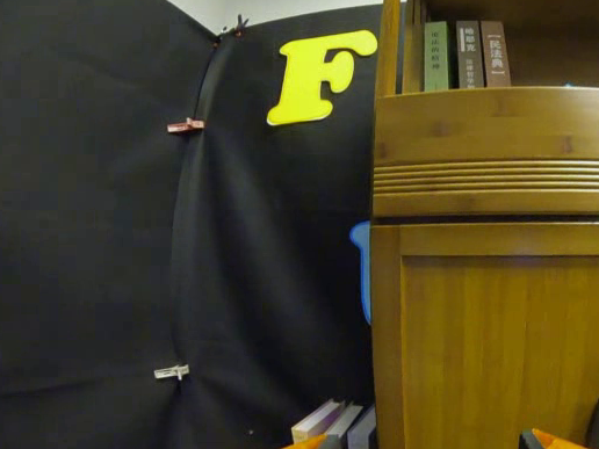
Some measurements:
Could you estimate how far pixel x=480, y=42 is from the camera (cm)? -> 54
Could you estimate how far pixel x=591, y=152 is from the camera (cm)? -> 26
Could you estimate how far pixel x=528, y=201 is from the camera (cm)? -> 29
Could you estimate how far pixel x=577, y=114 is from the camera (cm)? -> 27
Could you estimate how far pixel x=461, y=413 is from the camera (cm)? -> 30
